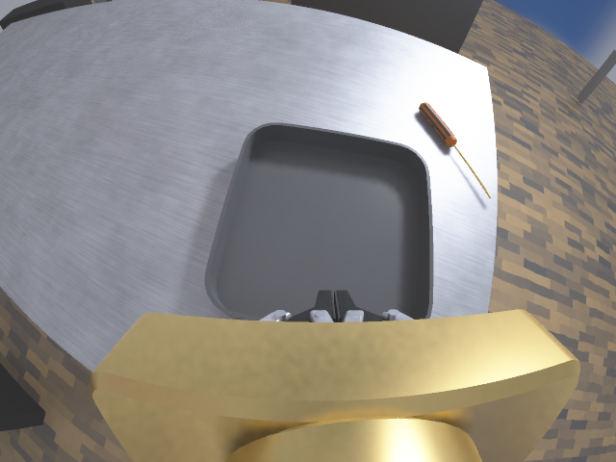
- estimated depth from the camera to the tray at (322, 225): 28 cm
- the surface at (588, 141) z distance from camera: 160 cm
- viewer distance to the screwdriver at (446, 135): 33 cm
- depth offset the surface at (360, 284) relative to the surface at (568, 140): -129 cm
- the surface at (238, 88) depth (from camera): 35 cm
